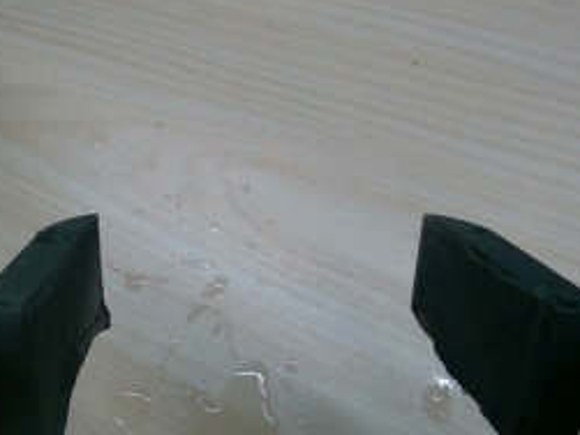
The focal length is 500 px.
**Question:** How far is the point at (28,355) from where the picture was taken?
**Answer:** 6.2 cm

**Question:** closer one? the point at (38,382) / the point at (218,61)
**Answer:** the point at (38,382)

**Question:** Q: distance between the point at (495,89) and the point at (28,355)?
**Answer:** 19.3 cm

